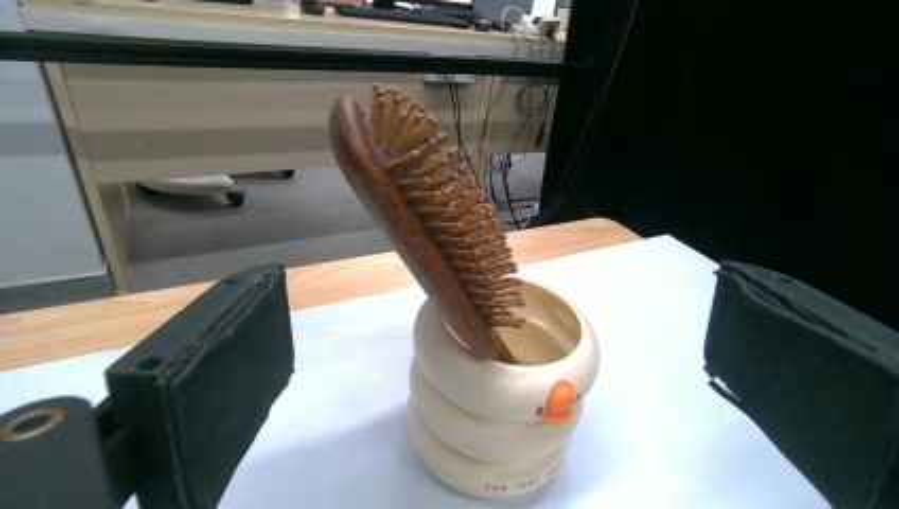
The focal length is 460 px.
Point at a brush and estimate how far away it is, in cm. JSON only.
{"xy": [425, 213], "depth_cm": 16.7}
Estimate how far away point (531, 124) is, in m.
1.693
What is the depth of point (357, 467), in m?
0.271
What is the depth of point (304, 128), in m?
1.348
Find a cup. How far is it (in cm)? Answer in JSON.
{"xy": [499, 408], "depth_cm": 22.1}
